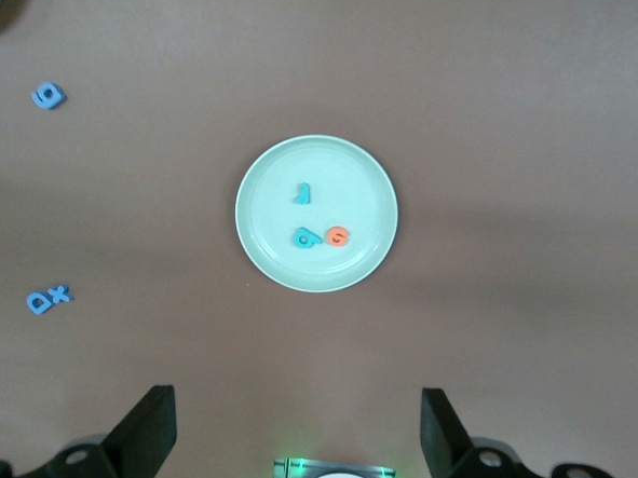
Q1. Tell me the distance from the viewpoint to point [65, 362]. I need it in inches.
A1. 24.7 in

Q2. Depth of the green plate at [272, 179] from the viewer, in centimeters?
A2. 51.9 cm

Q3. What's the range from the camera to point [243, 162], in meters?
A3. 0.521 m

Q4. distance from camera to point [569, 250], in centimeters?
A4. 53.3 cm

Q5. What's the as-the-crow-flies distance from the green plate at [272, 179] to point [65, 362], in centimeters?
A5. 42.8 cm

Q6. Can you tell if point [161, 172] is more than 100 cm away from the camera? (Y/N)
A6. N

